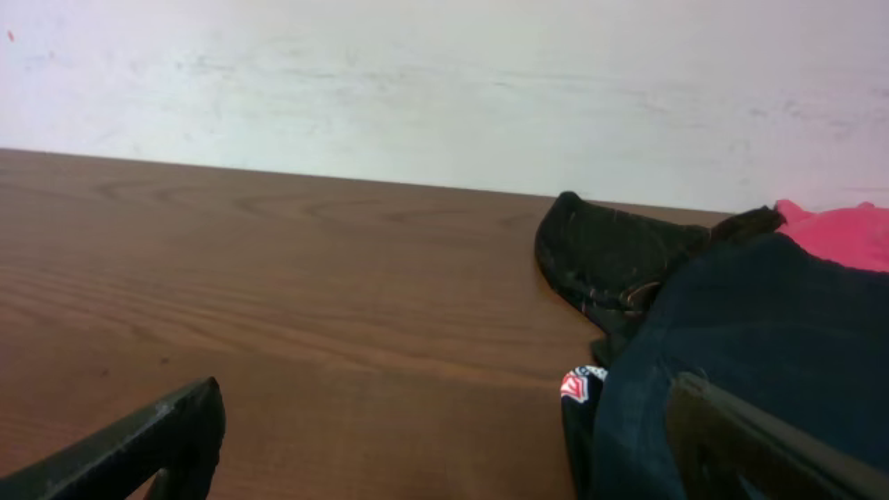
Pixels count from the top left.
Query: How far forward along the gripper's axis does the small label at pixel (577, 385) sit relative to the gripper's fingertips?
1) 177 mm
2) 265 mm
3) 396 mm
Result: 1) 177 mm
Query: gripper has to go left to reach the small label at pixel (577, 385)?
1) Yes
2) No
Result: 2) No
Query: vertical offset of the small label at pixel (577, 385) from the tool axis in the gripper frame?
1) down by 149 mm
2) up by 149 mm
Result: 1) down by 149 mm
